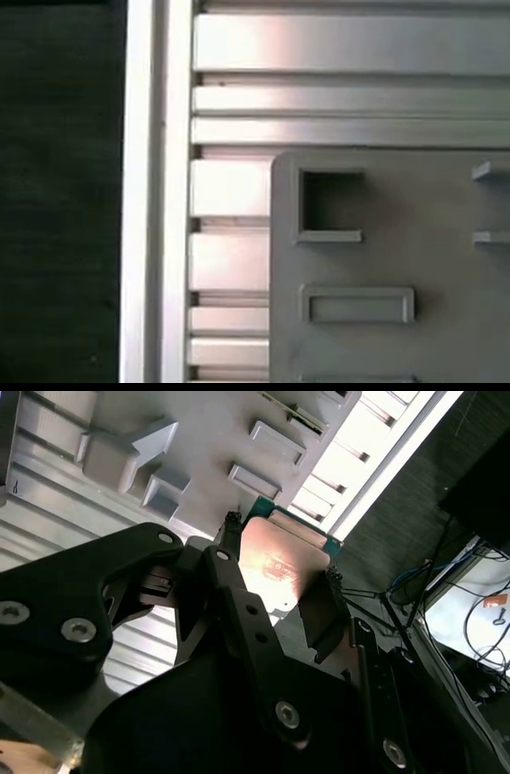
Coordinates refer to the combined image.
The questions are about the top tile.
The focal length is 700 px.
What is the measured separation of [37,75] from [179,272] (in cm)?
102.2

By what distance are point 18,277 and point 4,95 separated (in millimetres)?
330

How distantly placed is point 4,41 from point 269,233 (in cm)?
109.1

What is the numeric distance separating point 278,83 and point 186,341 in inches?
5.90

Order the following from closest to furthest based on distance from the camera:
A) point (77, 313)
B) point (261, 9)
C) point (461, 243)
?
point (461, 243), point (261, 9), point (77, 313)

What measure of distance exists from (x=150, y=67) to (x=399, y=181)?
149mm

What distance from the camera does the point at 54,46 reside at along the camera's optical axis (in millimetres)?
1309

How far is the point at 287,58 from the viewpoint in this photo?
382mm

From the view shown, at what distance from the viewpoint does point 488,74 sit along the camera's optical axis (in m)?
0.369

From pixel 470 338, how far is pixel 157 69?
0.735ft

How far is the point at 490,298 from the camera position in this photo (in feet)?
1.164

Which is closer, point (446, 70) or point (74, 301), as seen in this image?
point (446, 70)

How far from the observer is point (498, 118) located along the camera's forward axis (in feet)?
1.203

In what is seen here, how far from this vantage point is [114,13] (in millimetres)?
1296

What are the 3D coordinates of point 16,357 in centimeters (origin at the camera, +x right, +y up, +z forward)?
(-41.9, -29.5, 127.4)

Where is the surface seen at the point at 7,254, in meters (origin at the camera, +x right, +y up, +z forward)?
(-0.438, -0.113, 1.292)

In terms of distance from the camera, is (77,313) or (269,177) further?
(77,313)

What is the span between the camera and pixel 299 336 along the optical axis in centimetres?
36.5

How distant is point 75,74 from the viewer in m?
1.301

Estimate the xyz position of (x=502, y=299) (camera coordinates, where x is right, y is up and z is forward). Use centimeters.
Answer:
(13.1, -5.7, 35.4)

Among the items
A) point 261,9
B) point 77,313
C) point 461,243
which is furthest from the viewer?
point 77,313

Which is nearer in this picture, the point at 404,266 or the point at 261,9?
the point at 404,266

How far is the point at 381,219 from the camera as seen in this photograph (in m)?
0.364
